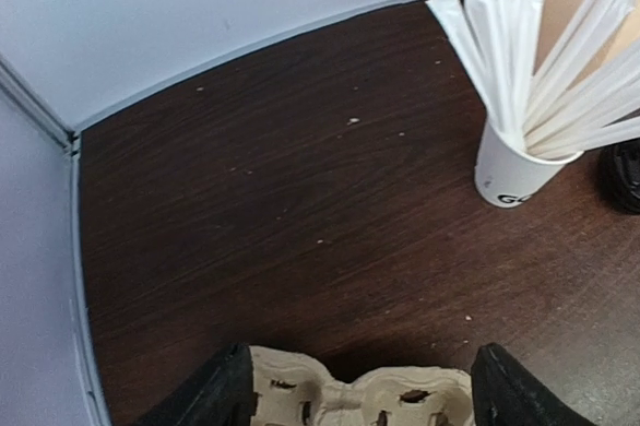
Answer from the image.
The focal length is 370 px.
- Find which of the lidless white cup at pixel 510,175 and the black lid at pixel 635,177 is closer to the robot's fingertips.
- Closest is the lidless white cup.
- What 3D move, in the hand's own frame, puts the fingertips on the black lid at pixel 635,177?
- The hand-frame displacement from the fingertips to the black lid at pixel 635,177 is 29.4 cm to the right, 4.8 cm down and 23.1 cm forward.
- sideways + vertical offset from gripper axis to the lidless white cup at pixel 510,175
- Move the gripper 12.1 cm to the right and 3.1 cm down.
